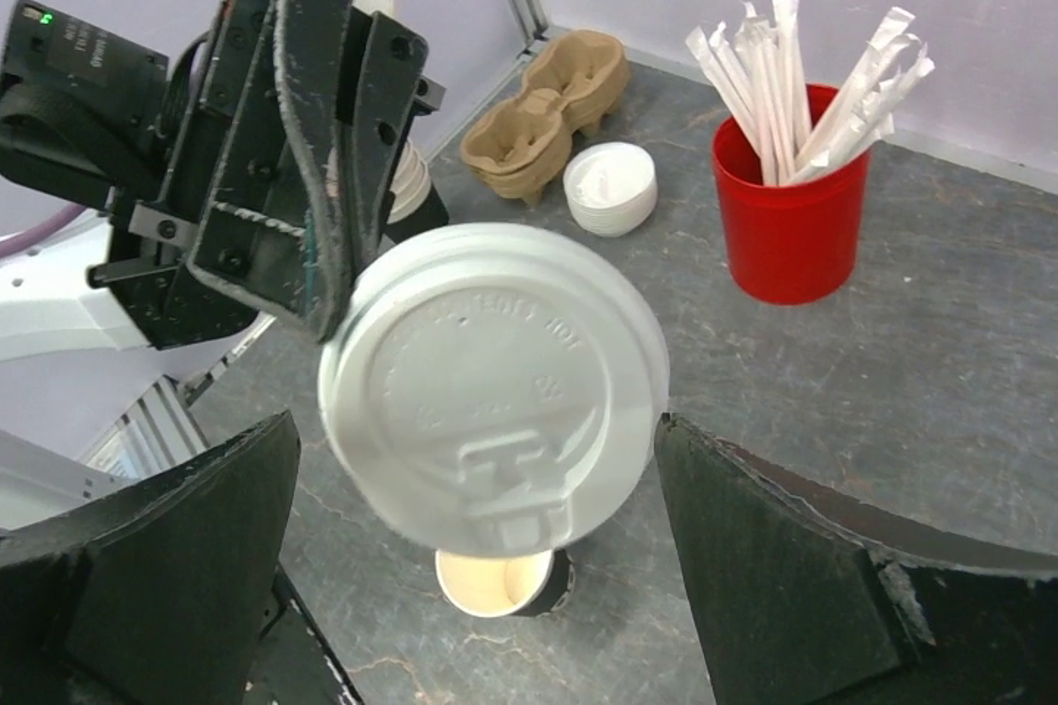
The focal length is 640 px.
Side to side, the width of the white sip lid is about 8.1 cm.
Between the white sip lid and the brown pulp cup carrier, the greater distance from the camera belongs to the brown pulp cup carrier.
